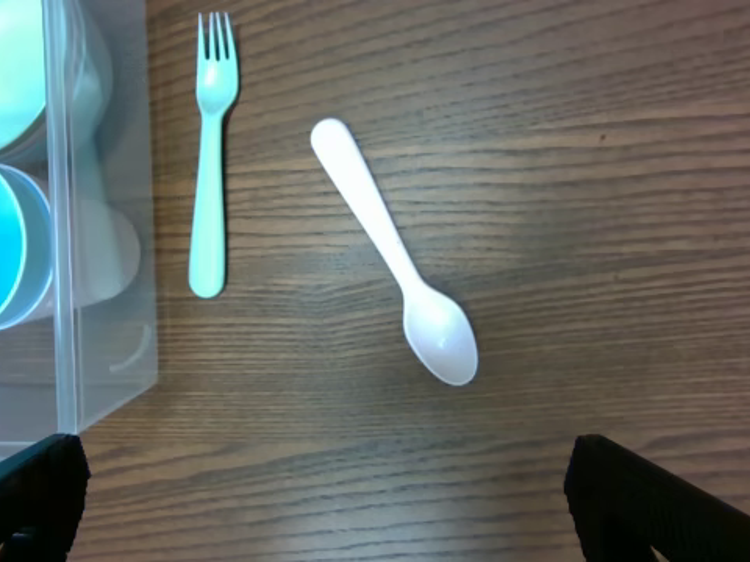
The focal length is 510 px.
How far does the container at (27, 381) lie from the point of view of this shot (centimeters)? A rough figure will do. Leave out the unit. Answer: 33
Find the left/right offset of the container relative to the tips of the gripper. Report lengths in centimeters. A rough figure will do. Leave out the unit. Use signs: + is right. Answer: -19
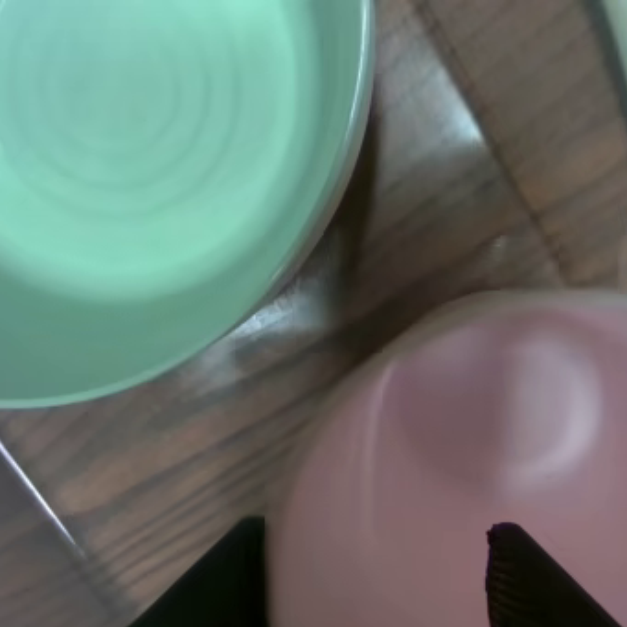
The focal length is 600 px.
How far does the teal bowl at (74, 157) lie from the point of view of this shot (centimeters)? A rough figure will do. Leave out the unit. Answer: 14
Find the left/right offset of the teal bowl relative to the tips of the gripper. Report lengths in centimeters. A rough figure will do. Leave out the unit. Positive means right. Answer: -7
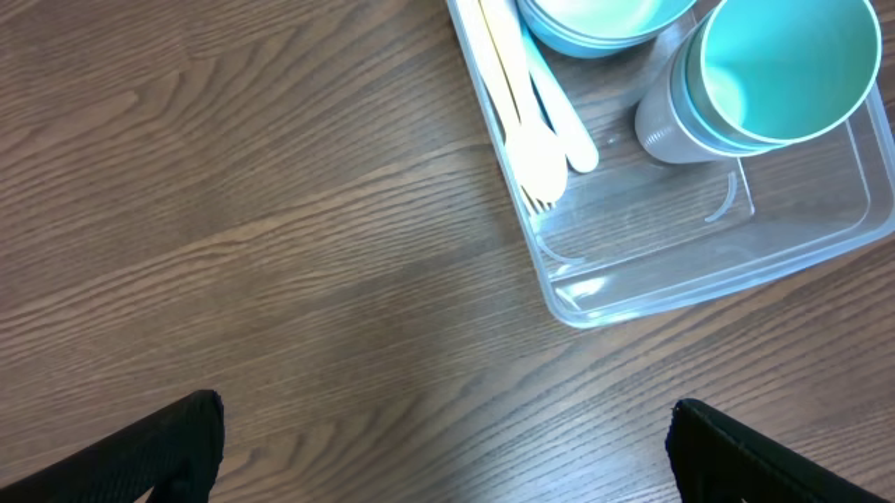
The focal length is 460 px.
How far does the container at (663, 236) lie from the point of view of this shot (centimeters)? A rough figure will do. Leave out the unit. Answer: 32
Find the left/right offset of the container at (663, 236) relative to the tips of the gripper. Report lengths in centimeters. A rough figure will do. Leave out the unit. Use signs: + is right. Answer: +15
